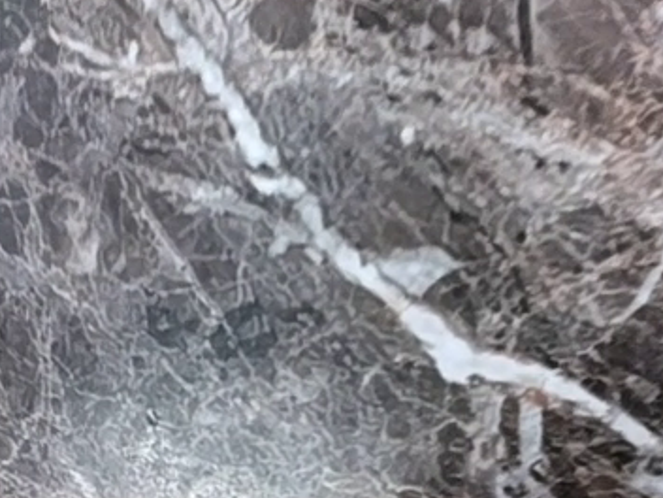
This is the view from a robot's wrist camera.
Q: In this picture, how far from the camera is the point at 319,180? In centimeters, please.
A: 12.1
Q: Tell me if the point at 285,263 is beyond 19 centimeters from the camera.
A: No.
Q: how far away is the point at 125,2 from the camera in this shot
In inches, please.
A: 5.7
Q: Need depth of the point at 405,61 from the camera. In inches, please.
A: 4.6
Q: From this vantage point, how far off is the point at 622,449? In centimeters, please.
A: 9.7
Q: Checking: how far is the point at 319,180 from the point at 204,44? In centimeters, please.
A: 4.3
